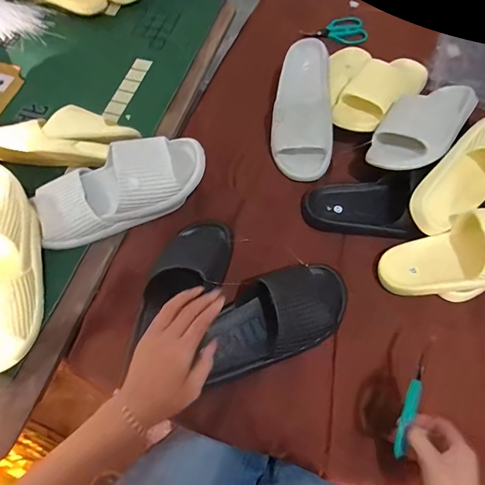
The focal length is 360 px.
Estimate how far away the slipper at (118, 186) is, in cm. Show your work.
Edges: (37, 217), (205, 153)
Actual size across the line of sight ≈ 28.6 cm
Size in pixels = √((205 - 37)² + (217 - 153)²) = 180 px
Distance = focal length · actual size / size in pixels = 360 · 28.6 / 180 = 57.2 cm
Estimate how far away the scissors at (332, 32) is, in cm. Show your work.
Edges: (302, 33), (367, 33)
Actual size across the line of sight ≈ 14.7 cm
Size in pixels = 367 - 302 = 65 px
Distance = focal length · actual size / size in pixels = 360 · 14.7 / 65 = 81.4 cm
